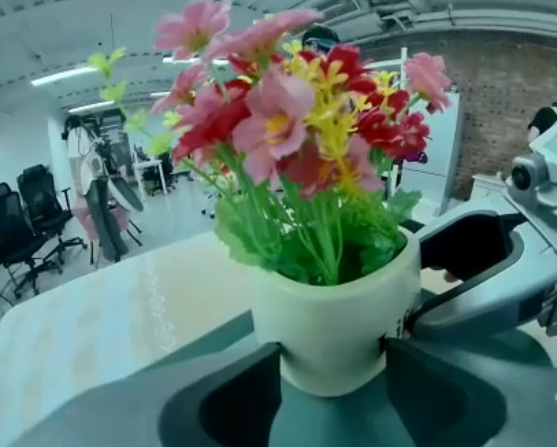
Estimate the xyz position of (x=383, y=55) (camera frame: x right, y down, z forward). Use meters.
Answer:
(1.338, -2.467, 2.289)

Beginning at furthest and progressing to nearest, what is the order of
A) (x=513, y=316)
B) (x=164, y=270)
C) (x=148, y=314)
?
1. (x=164, y=270)
2. (x=148, y=314)
3. (x=513, y=316)

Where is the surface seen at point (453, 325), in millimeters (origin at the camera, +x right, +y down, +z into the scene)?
(90, 54, 76)

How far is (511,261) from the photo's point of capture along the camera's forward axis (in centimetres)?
7.1

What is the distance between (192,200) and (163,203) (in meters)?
0.613

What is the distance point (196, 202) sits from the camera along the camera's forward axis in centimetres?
367.3

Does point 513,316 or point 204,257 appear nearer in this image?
point 513,316

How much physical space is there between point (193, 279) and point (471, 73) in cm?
317.3

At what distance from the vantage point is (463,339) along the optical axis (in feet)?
0.236

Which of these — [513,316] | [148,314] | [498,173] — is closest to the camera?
[513,316]

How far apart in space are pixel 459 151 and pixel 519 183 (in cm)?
278.1

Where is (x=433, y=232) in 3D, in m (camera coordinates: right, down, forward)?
(0.128, 0.005, 0.142)

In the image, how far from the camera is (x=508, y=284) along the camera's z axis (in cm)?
6.4

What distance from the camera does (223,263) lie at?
27.8 cm

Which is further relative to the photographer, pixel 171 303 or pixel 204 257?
pixel 204 257

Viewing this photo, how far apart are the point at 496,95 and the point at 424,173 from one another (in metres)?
1.350

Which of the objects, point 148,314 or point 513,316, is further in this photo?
point 148,314

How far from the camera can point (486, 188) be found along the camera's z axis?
138.2cm

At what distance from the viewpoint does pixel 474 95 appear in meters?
1.533

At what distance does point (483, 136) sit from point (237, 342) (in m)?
2.983

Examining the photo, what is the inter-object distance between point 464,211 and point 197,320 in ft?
0.857

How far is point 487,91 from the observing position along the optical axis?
1.386 meters

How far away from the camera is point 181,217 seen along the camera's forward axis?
3005mm
